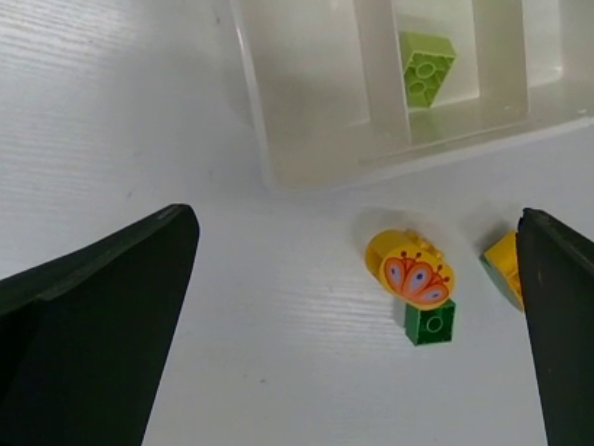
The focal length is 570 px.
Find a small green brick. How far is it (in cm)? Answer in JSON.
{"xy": [426, 326], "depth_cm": 42.8}
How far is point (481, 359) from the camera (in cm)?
48.0
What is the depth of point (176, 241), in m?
0.14
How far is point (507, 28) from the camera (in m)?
0.37
